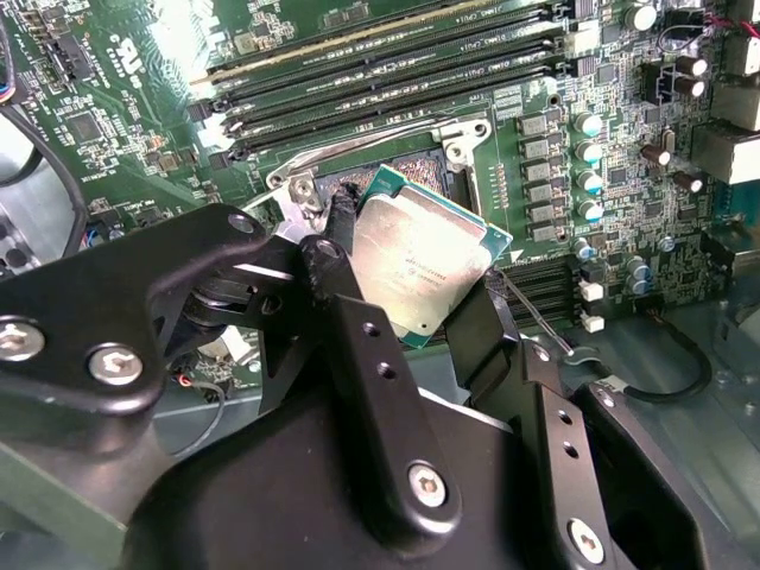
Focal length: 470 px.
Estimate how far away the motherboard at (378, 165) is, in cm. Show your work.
Actual size ≈ 28.4 cm
Opposite edges: (68, 165), (735, 165)
Size in pixels = 735 - 68 = 667 px
Distance = focal length * actual size / size in pixels = 470 * 28.4 / 667 = 20.0 cm
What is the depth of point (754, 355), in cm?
19.3
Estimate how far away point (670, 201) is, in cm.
22.0
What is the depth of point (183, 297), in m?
0.089
